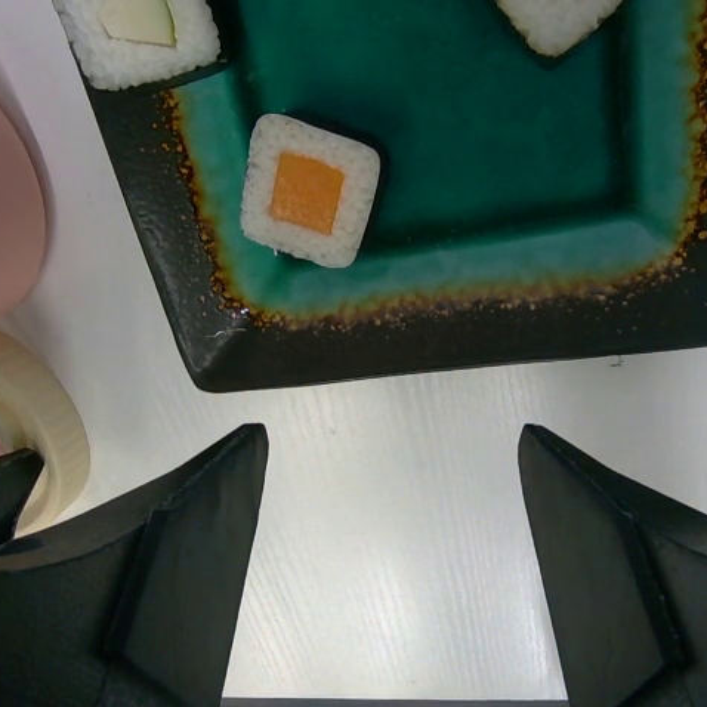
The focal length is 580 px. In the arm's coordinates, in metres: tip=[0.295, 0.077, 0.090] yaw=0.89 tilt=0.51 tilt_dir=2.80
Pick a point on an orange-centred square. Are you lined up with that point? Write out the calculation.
Orange-centred square: at (308, 185)
Where the gripper would land: (422, 357)
Offset right in the image ≈ -0.034 m
Offset up in the image ≈ 0.058 m
Image right, in the arm's axes = (cos(yaw), sin(yaw)) = (cos(0.89), sin(0.89)) = (0.629, 0.777)
Image up, in the arm's axes = (-sin(yaw), cos(yaw)) = (-0.777, 0.629)
Move = offset right × image right + offset up × image up = -0.034 × (0.629, 0.777) + 0.058 × (-0.777, 0.629) = (-0.066, 0.010) m
Target = tip + move = (0.295, 0.077) + (-0.066, 0.010) = (0.229, 0.087) m
Length of the move = √((-0.066)² + 0.010²) = 0.067 m
Lined up (within 0.02 m)? 0.067 ≥ 0.02, so no
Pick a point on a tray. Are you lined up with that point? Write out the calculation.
Tray: at (601, 200)
Where the gripper would land: (422, 357)
Offset right in the image ≈ 0.055 m
Offset up in the image ≈ 0.051 m
Image right, in the arm's axes = (cos(yaw), sin(yaw)) = (cos(0.89), sin(0.89)) = (0.629, 0.777)
Image up, in the arm's axes = (-sin(yaw), cos(yaw)) = (-0.777, 0.629)
Move = offset right × image right + offset up × image up = 0.055 × (0.629, 0.777) + 0.051 × (-0.777, 0.629) = (-0.005, 0.075) m
Target = tip + move = (0.295, 0.077) + (-0.005, 0.075) = (0.290, 0.152) m
Length of the move = √((-0.005)² + 0.075²) = 0.075 m
Lined up (within 0.02 m)? 0.075 ≥ 0.02, so no
